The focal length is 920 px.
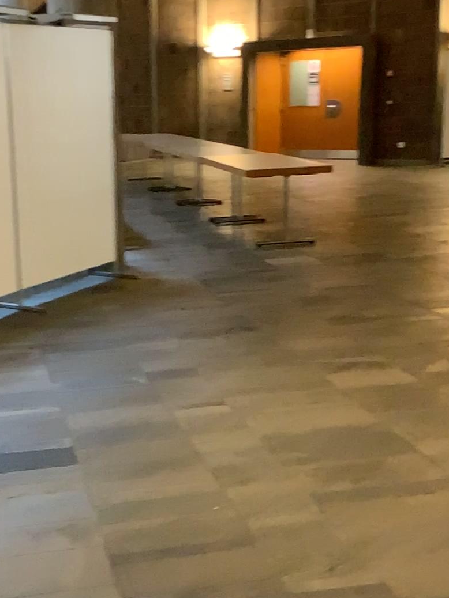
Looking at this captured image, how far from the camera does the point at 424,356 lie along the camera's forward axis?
496cm

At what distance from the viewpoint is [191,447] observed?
157 inches

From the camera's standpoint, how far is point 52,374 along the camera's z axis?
15.8 ft

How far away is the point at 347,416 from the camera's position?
14.1 feet

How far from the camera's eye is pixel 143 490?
356cm

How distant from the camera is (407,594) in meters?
2.90

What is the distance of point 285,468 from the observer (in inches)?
149

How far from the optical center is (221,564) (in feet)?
10.0
